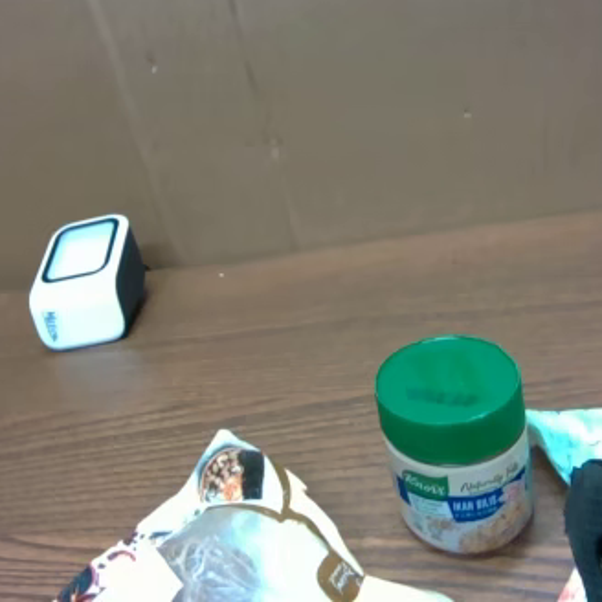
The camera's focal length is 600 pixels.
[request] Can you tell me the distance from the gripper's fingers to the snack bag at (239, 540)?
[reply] It's 214 millimeters.
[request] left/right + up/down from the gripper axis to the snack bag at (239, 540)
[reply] Go 23 millimeters to the left and 166 millimeters down.
